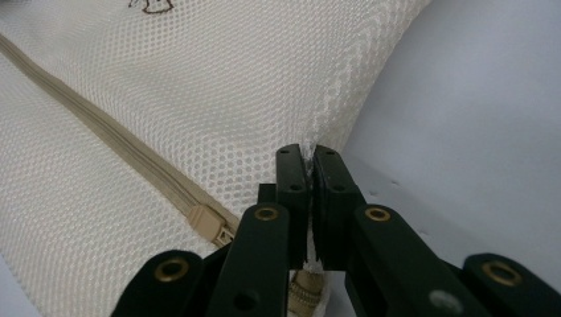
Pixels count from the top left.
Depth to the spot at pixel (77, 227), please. 5.9 inches
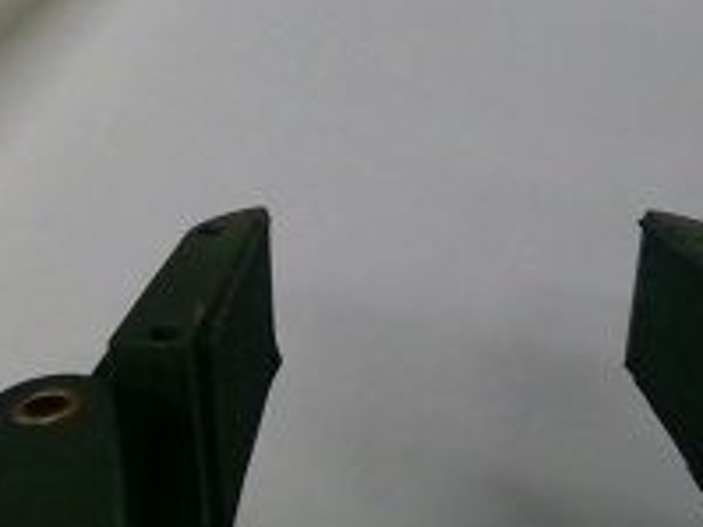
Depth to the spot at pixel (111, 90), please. 8.5 inches
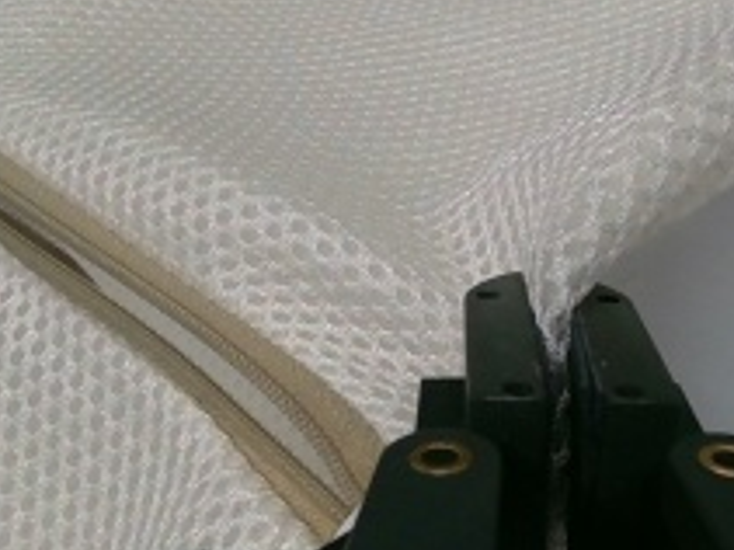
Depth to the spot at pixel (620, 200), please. 4.0 inches
